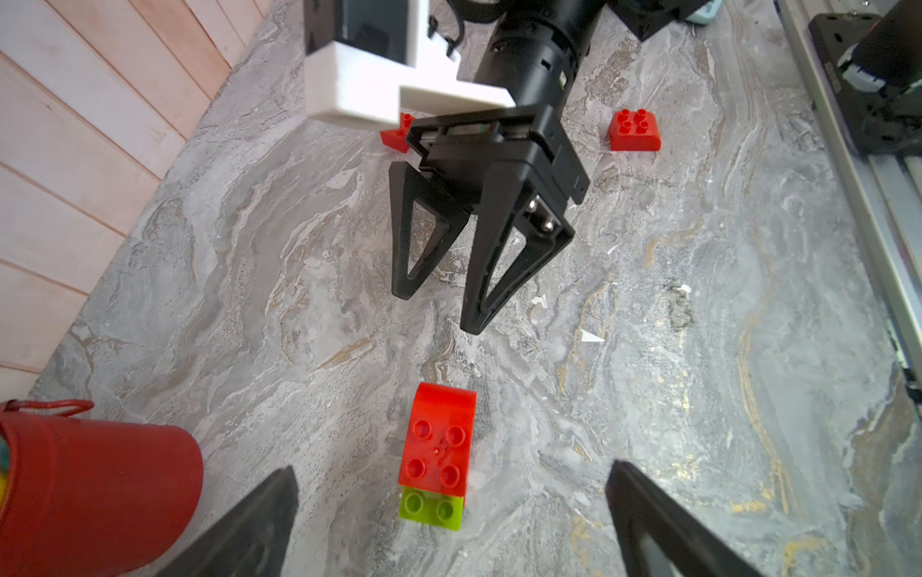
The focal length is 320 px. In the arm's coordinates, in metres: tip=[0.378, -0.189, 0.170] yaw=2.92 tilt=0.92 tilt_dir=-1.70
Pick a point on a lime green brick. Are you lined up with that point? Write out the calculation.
Lime green brick: at (427, 508)
Spot straight below the gripper: (467, 470)
Offset right in the image ≈ -0.020 m
Offset up in the image ≈ -0.015 m
Image right, in the arm's axes = (cos(yaw), sin(yaw)) = (cos(2.92), sin(2.92)) = (-0.976, 0.220)
Image up, in the arm's axes = (-sin(yaw), cos(yaw)) = (-0.220, -0.976)
Move = offset right × image right + offset up × image up = -0.020 × (-0.976, 0.220) + (-0.015) × (-0.220, -0.976) = (0.023, 0.010) m
Goal = tip + move = (0.378, -0.189) + (0.023, 0.010) = (0.401, -0.179) m
Length of the move = √(0.023² + 0.010²) = 0.025 m
Lined up (within 0.02 m)? 0.025 ≥ 0.02, so no
